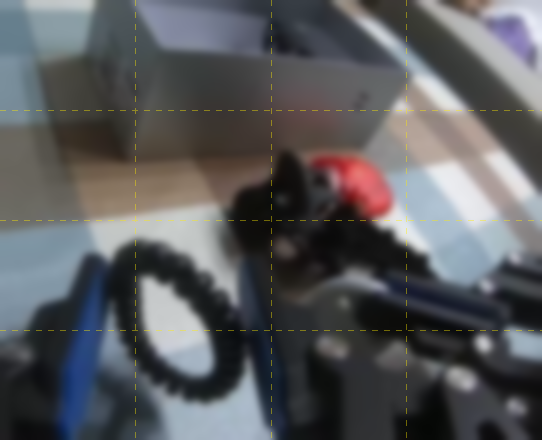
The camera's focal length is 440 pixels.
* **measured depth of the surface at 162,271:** 4.2 inches
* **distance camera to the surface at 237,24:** 11.0 inches
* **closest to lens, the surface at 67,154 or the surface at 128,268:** The surface at 128,268
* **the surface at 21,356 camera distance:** 2.8 inches
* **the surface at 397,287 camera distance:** 6.2 inches
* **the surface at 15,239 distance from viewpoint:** 5.8 inches
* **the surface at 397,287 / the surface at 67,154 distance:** 6.0 inches
